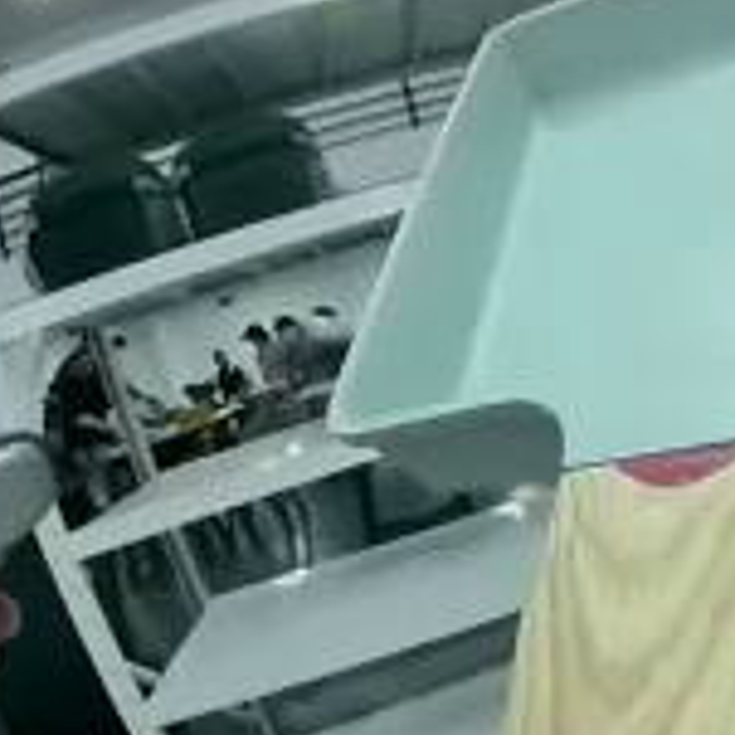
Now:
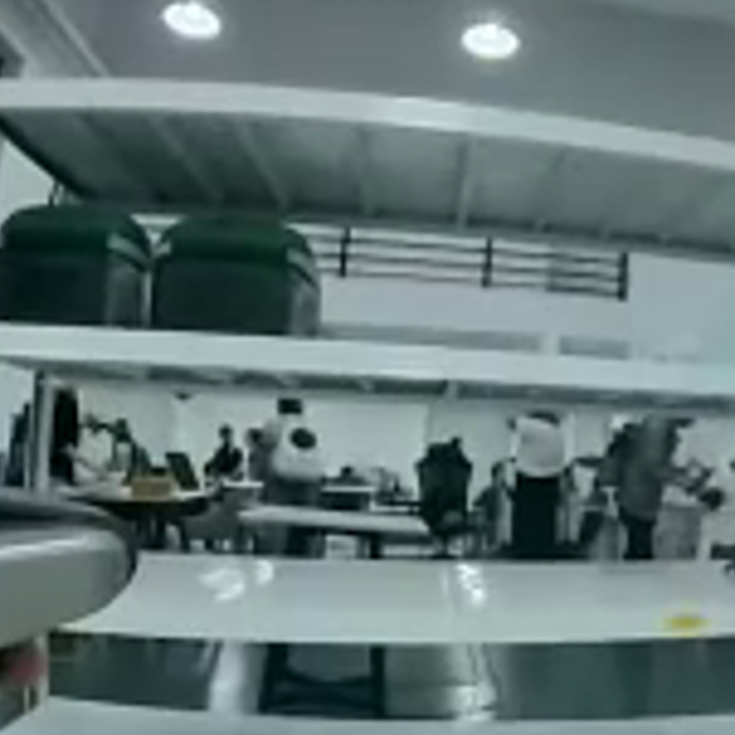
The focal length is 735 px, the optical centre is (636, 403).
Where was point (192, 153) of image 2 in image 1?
[165, 84]
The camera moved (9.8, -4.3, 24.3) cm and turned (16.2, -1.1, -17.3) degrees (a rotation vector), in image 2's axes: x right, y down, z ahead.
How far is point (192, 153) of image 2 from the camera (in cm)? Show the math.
In image 1: (165, 84)
Lens distortion: too large to triangulate
Estimated depth ≈ 130.0 cm
